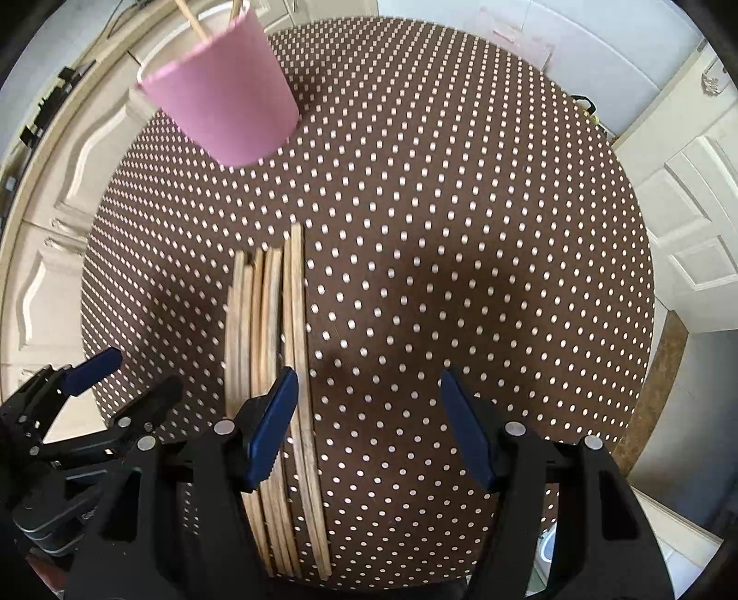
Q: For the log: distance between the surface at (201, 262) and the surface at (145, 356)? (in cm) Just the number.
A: 9.6
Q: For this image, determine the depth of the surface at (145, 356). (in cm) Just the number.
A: 17.6
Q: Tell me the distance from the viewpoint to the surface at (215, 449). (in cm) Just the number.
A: 6.3
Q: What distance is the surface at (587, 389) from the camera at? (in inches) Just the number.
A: 5.4
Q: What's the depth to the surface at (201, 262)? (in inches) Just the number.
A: 6.9
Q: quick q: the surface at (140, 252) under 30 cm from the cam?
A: Yep.
